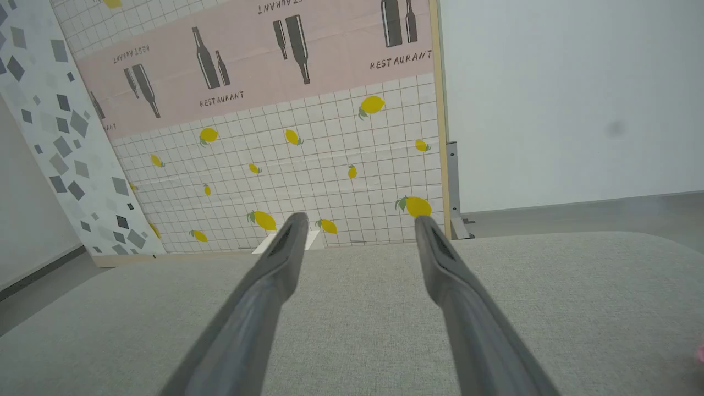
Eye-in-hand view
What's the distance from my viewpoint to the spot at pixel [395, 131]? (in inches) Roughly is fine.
Close to 33 inches.
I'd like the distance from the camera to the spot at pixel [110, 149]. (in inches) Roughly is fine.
About 42 inches from the camera.
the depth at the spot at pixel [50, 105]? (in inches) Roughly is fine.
It's about 42 inches away.
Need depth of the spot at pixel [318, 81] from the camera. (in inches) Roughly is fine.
I'd estimate 33 inches.
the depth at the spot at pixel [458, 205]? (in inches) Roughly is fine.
42 inches, roughly.
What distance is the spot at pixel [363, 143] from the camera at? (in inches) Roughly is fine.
Approximately 34 inches.
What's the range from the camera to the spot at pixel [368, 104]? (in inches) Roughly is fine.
About 32 inches.
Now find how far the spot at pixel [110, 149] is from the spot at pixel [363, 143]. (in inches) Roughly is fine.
Close to 41 inches.
